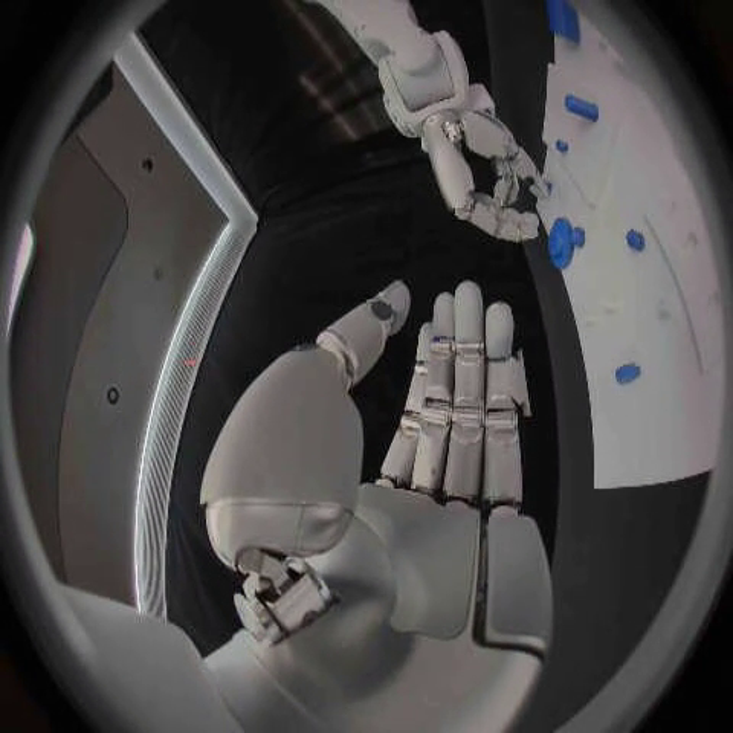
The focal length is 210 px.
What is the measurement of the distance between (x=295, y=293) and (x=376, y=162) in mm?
873

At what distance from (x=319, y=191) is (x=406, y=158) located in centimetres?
63.9

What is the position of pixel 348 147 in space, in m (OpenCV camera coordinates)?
(-0.139, -1.110, 1.055)

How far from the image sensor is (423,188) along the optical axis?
965 millimetres

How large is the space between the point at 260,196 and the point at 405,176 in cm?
114.1

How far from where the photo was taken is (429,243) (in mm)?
826

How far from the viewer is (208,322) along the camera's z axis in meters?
1.13

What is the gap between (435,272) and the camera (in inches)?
30.19

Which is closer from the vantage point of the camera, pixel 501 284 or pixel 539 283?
pixel 539 283

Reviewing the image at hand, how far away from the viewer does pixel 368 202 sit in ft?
3.48

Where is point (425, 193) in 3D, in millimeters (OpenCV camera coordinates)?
(286, -731, 948)

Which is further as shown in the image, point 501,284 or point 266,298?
point 266,298

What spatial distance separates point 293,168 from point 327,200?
13.93 inches

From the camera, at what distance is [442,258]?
77.9 cm

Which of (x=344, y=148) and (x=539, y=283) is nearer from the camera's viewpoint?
(x=539, y=283)

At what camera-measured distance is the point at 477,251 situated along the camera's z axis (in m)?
0.74

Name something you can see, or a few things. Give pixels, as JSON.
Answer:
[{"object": "gear", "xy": [562, 240]}]

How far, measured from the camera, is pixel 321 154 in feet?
3.61
